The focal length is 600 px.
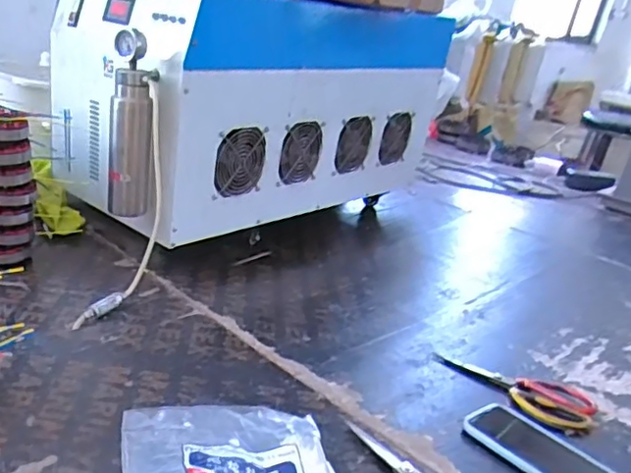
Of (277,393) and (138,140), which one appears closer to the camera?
(277,393)

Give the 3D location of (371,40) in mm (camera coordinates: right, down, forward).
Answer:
(106, -396, 1279)

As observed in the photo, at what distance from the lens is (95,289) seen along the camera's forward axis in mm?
842

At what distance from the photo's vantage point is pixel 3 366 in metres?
0.643

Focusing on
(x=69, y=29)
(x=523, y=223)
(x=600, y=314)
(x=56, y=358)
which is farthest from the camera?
(x=523, y=223)

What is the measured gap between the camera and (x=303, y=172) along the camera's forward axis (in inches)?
44.52

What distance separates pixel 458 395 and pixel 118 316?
0.453 meters

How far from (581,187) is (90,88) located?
55.47 inches

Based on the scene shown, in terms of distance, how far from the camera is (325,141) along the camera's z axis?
1154 mm

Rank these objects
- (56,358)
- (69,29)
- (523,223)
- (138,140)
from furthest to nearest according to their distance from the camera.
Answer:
(523,223)
(69,29)
(138,140)
(56,358)

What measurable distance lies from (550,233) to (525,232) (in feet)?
0.190

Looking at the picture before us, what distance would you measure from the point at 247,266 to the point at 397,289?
0.263 m

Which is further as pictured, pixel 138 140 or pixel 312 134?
pixel 312 134

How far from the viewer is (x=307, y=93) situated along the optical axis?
1.062 meters

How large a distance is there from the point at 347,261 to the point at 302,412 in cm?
49.3

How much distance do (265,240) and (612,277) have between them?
68.1cm

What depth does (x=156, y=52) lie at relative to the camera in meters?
0.874

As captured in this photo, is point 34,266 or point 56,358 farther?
point 34,266

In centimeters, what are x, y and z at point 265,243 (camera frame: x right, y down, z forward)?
(-9.7, 1.4, 114.4)

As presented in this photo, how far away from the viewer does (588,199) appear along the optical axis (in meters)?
1.769

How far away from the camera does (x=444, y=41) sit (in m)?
1.349

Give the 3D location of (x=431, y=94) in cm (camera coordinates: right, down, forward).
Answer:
(24.9, -31.4, 142.0)

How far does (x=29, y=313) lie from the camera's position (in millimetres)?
758
